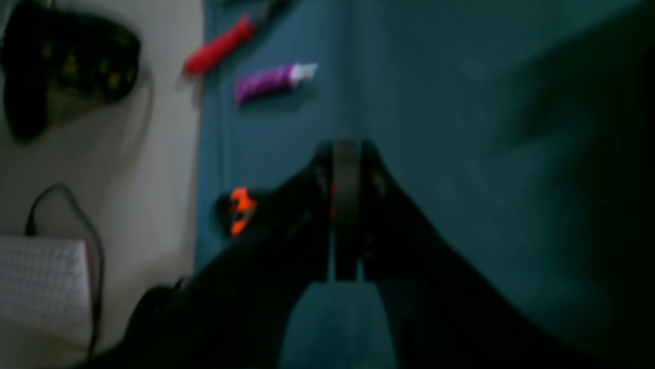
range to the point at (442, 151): 220 millimeters
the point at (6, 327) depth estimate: 497 millimeters
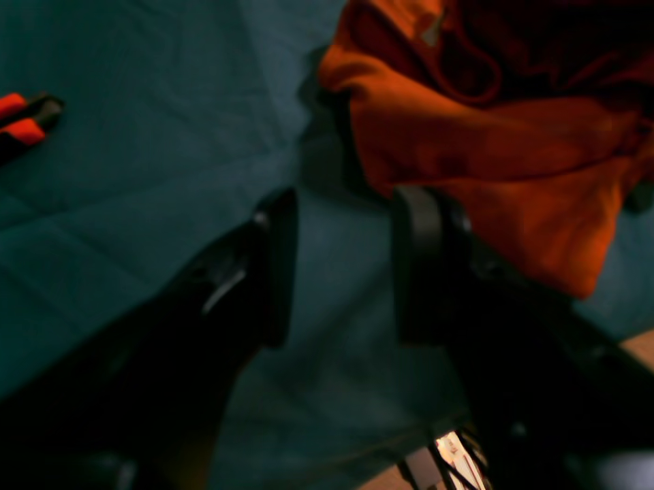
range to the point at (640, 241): 201 millimeters
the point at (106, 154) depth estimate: 231 millimeters
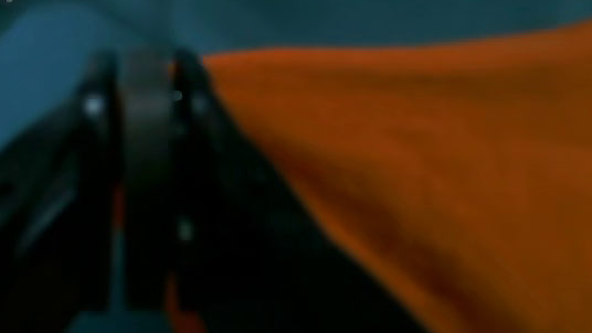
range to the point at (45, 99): 193 millimeters
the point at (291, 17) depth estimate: 216 millimeters
